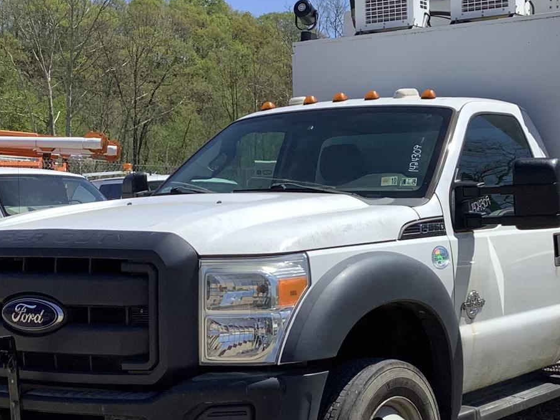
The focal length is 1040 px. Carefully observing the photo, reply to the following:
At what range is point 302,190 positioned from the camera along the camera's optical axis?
533cm

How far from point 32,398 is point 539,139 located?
11.2 ft

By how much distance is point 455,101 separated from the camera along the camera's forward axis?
5.79 m

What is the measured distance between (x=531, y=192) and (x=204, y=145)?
2.07 meters

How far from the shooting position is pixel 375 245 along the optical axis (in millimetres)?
4694

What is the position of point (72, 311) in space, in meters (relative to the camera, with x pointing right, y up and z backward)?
(-0.84, -0.41, -4.35)

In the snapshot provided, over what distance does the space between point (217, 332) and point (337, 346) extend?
1.63ft

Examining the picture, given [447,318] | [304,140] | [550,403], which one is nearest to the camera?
[447,318]

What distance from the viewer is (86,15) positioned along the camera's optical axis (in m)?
35.1

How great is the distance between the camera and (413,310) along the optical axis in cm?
490

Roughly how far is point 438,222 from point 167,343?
165 cm

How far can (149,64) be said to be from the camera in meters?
40.4

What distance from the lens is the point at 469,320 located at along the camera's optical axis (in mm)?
5266

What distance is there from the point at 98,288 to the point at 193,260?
41 cm

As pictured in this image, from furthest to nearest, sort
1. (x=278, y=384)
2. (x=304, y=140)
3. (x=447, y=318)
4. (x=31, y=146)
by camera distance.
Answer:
(x=31, y=146) → (x=304, y=140) → (x=447, y=318) → (x=278, y=384)

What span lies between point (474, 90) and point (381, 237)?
217cm

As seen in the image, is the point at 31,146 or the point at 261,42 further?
the point at 261,42

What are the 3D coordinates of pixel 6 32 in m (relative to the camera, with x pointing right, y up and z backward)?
(-11.22, 7.30, -45.28)

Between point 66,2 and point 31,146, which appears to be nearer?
point 31,146

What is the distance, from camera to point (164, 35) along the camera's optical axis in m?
41.4

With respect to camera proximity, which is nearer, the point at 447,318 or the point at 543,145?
the point at 447,318

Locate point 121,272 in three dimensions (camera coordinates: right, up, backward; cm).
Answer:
(-62, -25, -425)

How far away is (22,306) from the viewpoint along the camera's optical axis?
444 cm
